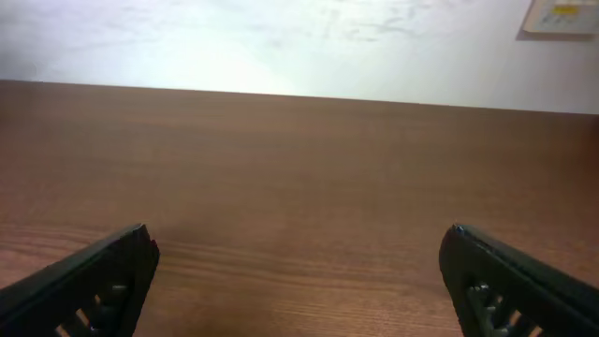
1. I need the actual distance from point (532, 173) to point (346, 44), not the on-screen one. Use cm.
35.5 cm
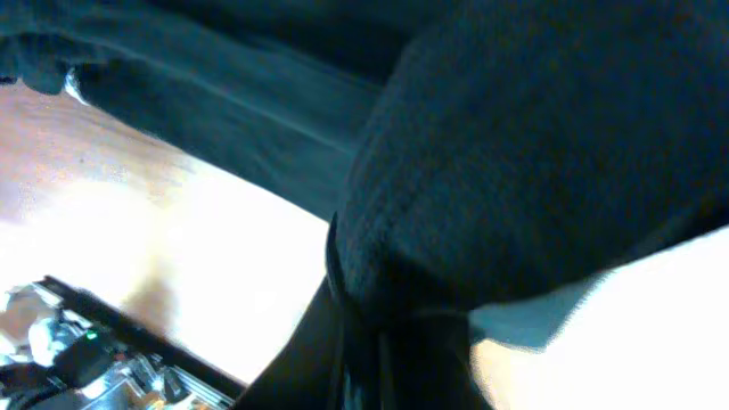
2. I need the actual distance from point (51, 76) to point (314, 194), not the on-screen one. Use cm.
16.6 cm
